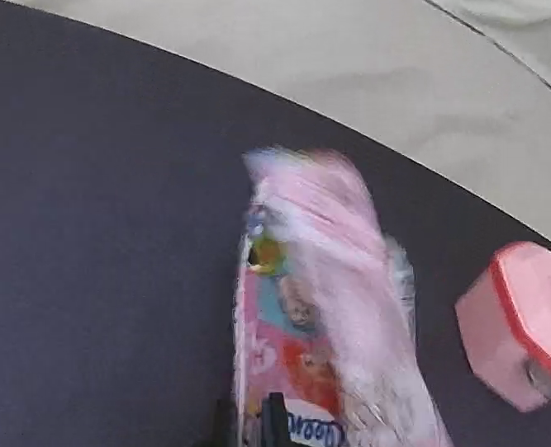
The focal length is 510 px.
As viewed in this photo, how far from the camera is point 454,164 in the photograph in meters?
0.366

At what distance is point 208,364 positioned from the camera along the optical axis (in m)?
0.142

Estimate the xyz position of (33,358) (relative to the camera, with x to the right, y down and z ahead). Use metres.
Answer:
(-0.064, 0.035, 0.120)

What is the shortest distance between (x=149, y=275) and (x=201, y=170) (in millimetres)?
57

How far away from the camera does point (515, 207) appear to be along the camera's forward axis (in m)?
0.372

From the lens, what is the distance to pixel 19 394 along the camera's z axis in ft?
0.368

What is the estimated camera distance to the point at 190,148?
203 mm

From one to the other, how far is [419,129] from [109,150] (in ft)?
0.854

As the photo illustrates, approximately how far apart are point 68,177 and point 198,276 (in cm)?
5.9

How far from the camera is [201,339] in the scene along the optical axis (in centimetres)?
14.6

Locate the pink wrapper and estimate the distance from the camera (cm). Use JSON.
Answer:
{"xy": [332, 311], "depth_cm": 13.7}

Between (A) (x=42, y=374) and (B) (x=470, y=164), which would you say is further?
(B) (x=470, y=164)

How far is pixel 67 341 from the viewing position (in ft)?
0.420

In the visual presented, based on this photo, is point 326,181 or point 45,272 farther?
point 326,181

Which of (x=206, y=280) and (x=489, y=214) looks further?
(x=489, y=214)

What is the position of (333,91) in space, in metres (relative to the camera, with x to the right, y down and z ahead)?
(0.042, -0.096, 0.357)

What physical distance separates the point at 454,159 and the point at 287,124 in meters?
0.182

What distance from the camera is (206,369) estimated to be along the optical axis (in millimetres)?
140
